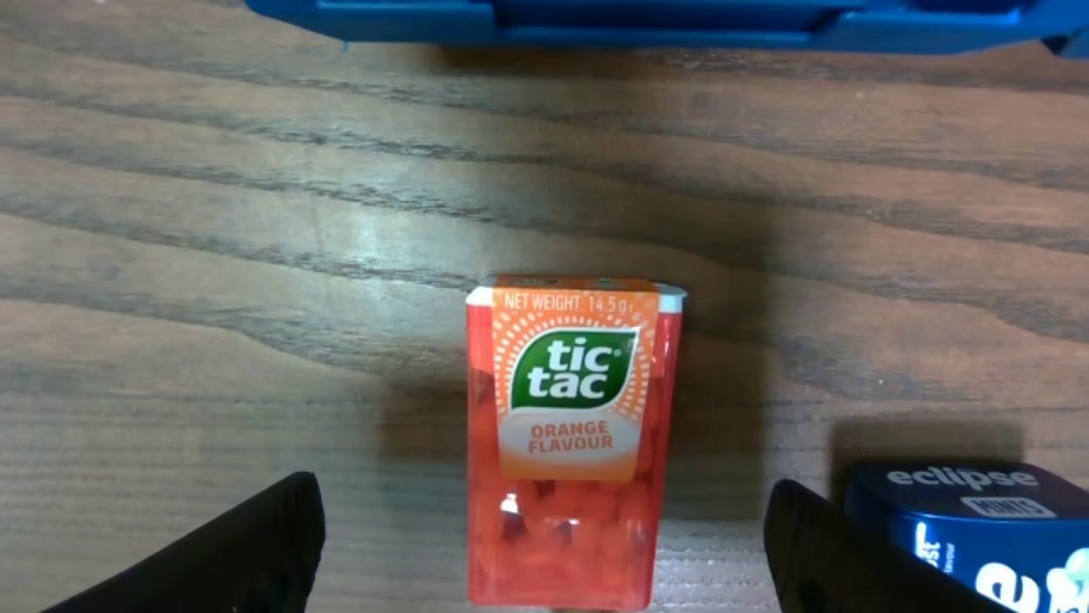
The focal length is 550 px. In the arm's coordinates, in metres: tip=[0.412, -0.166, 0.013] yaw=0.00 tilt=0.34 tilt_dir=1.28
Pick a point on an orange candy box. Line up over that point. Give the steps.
Orange candy box: at (577, 445)
Spot straight below the gripper: (532, 495)
Offset right in the image ≈ 0.008 m
Offset up in the image ≈ 0.010 m
Image right, in the arm's axes = (cos(yaw), sin(yaw)) = (cos(0.00), sin(0.00)) = (1.000, 0.000)
Image up, in the arm's axes = (-sin(yaw), cos(yaw)) = (0.000, 1.000)
Move = offset right × image right + offset up × image up = 0.008 × (1.000, 0.000) + 0.010 × (0.000, 1.000) = (0.008, 0.010) m
Goal = tip + move = (0.412, -0.166) + (0.008, 0.010) = (0.420, -0.156) m
Length of the move = √(0.008² + 0.010²) = 0.013 m
Lined up already (within 0.02 m)? 0.013 < 0.02, so yes
